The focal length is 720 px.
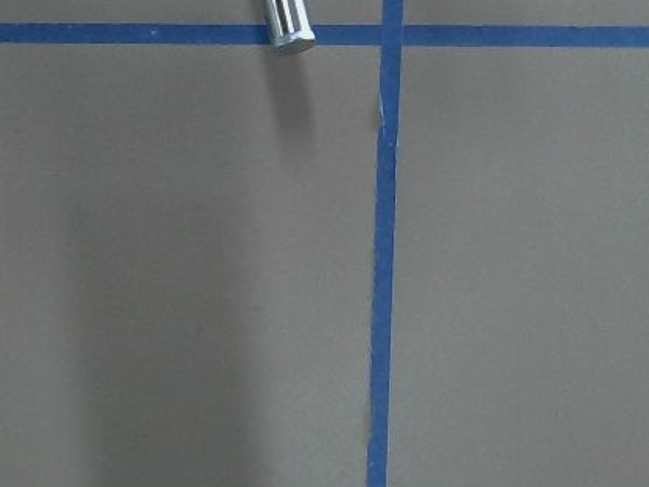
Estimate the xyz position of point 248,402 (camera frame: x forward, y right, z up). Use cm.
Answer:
(37.0, -3.9, -8.1)

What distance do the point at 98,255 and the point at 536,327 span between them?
0.223 meters

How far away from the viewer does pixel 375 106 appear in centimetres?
35.5

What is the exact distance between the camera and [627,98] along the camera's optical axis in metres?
0.355

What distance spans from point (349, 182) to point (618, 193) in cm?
13.0

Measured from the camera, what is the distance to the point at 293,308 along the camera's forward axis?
0.365 m

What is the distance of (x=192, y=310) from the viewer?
1.198 ft

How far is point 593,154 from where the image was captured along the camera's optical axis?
1.174 feet

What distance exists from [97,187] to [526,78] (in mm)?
220

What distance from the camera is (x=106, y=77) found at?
0.354 metres

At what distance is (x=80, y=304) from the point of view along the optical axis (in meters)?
0.365

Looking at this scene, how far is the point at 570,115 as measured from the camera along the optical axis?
1.168 ft

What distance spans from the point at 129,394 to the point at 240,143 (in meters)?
0.141

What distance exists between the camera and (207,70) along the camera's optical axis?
354 millimetres

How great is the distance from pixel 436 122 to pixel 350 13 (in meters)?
0.068

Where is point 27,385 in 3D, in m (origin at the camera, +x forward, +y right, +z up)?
(0.369, -0.155, -0.074)

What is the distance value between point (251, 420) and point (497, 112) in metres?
0.197

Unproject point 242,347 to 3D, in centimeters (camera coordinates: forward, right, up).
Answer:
(36.7, -4.2, -5.3)
